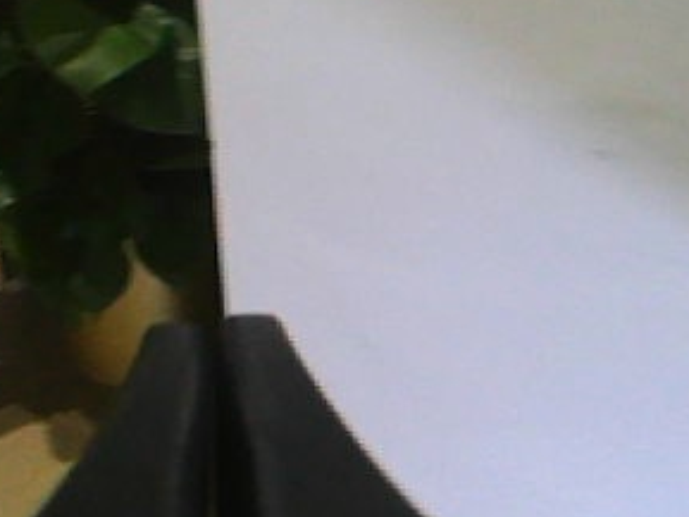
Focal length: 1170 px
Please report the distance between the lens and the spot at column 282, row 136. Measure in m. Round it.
About 0.83 m

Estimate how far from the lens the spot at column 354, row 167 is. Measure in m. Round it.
About 0.81 m

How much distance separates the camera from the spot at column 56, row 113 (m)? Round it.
About 1.54 m

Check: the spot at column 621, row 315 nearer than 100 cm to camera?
Yes

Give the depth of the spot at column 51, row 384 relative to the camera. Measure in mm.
About 1957 mm

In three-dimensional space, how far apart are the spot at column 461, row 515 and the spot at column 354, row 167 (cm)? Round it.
About 25 cm

